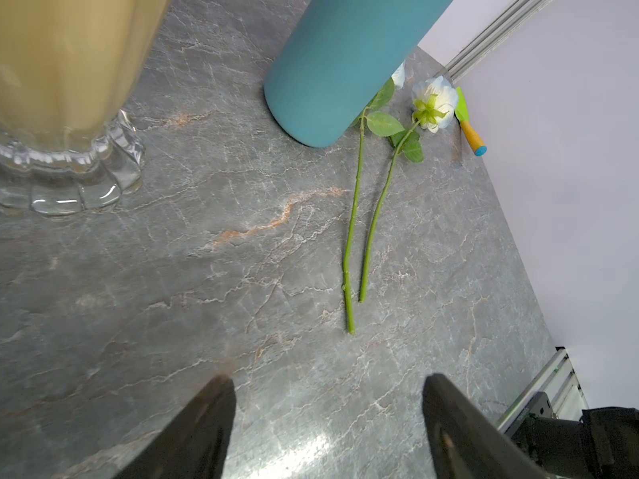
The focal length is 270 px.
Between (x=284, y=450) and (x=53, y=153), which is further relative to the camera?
(x=284, y=450)

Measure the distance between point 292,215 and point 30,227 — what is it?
175 mm

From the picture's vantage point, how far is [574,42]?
557 mm

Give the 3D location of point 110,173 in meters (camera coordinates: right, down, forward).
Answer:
(-0.134, -0.040, 0.175)

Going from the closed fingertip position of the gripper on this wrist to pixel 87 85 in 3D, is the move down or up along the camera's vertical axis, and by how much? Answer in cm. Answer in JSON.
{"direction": "up", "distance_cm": 10.4}

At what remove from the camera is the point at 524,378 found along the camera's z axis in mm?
432

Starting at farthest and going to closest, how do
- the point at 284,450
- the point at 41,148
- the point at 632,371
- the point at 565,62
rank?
1. the point at 565,62
2. the point at 632,371
3. the point at 284,450
4. the point at 41,148

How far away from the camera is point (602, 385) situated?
0.522m

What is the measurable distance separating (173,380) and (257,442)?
0.070m

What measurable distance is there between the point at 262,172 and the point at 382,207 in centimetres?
16.7

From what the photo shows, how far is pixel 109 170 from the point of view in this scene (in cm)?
17.5

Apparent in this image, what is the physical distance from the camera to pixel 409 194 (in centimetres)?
40.1

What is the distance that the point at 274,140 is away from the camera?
280 mm

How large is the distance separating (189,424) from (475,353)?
0.401 m

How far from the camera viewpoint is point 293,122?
0.895ft

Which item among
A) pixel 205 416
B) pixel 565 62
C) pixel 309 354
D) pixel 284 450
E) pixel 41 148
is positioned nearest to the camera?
pixel 205 416

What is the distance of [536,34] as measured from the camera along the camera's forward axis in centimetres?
60.7

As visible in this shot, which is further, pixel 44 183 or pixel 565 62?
pixel 565 62

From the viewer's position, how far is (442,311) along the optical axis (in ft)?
1.171

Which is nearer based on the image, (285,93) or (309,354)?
(309,354)

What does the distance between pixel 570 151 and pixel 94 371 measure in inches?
31.97

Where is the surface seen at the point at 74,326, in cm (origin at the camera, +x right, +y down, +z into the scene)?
(-13.5, 4.5, 15.2)

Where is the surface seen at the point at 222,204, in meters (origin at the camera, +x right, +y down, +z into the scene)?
(-0.080, -0.027, 0.225)

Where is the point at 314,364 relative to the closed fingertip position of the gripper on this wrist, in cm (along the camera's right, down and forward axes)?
(-0.6, 4.9, 13.2)

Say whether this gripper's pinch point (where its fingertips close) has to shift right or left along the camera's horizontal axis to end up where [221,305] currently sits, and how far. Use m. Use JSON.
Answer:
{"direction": "left", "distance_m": 0.074}

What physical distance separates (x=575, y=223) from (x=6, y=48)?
0.784 meters

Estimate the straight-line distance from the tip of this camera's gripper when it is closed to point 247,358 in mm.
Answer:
121
